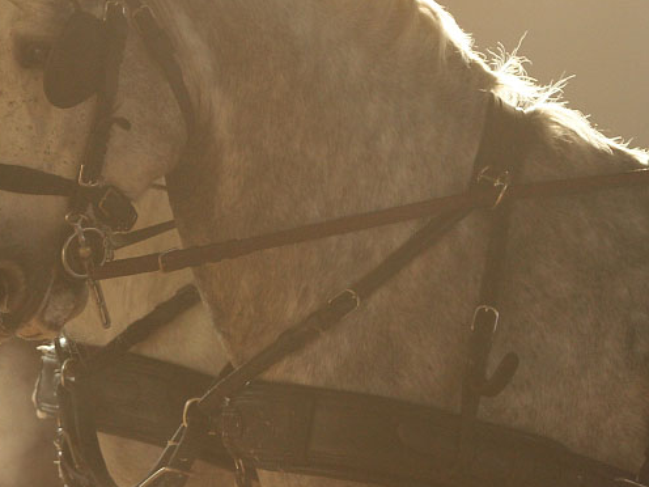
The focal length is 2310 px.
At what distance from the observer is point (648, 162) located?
11.6 feet

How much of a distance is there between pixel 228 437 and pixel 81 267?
359 mm

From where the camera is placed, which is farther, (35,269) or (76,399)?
(76,399)

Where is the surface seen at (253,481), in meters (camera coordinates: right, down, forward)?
(-0.12, 0.39, 3.84)

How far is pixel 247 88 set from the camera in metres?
3.25

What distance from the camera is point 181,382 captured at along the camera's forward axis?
436 cm

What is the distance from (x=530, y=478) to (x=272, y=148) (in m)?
0.60

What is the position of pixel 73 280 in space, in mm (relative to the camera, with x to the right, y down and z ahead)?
(-343, 51, 3161)

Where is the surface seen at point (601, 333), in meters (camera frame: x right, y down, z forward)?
(0.38, 0.12, 3.20)

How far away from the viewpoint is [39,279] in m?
3.11

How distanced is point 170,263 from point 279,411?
26cm

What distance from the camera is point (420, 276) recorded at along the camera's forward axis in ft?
10.6

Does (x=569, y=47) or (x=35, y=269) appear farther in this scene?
(x=569, y=47)

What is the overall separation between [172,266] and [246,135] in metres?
0.21

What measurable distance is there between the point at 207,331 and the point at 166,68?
134 cm

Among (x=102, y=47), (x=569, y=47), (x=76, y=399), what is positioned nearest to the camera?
(x=102, y=47)

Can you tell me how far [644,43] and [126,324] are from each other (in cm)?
835

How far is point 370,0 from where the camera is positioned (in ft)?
11.1

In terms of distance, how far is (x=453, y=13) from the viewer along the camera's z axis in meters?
11.9

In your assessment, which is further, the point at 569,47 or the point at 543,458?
the point at 569,47

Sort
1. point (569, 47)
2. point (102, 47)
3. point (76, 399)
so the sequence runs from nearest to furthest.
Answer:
point (102, 47) → point (76, 399) → point (569, 47)

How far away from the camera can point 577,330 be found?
125 inches

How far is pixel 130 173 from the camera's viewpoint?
311 cm
